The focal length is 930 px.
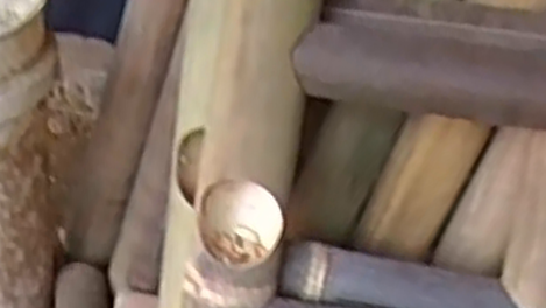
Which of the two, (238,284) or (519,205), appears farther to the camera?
(519,205)

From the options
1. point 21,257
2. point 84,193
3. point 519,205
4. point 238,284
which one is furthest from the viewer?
point 84,193

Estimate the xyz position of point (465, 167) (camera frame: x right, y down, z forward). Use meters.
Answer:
(0.176, 0.013, 0.893)

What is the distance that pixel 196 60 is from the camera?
2.592ft

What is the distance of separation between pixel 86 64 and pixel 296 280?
0.880 metres

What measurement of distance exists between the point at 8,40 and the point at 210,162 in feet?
0.822

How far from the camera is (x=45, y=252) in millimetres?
1009

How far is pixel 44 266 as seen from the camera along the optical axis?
39.85 inches

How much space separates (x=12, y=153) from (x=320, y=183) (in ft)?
1.018

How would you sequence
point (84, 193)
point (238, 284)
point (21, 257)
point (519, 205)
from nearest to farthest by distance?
1. point (238, 284)
2. point (519, 205)
3. point (21, 257)
4. point (84, 193)

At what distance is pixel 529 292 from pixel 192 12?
0.369 m

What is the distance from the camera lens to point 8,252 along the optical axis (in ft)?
3.114

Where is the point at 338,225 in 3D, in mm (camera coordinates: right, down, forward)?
(68, 76, 997)

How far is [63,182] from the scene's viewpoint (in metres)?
1.310

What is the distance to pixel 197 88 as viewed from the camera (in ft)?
2.564

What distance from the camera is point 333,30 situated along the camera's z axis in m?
0.743

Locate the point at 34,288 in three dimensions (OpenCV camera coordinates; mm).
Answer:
(-263, 148, 1006)

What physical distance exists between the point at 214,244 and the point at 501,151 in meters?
0.273

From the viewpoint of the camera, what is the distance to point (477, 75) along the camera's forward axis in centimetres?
73.0

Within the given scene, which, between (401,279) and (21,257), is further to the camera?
(21,257)

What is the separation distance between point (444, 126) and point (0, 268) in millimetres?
467

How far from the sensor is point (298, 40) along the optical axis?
720 millimetres
